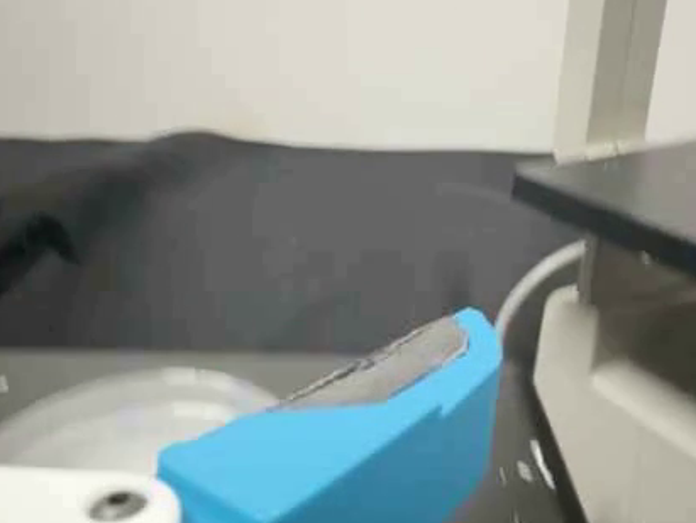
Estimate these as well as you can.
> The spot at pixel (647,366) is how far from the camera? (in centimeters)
34.1 centimeters
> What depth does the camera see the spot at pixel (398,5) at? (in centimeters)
98.9 centimeters
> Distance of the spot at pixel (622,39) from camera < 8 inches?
nope
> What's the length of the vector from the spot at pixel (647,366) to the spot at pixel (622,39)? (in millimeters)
156 millimeters
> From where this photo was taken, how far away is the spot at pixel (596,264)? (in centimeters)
33.0 centimeters
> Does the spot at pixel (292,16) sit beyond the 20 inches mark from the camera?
yep
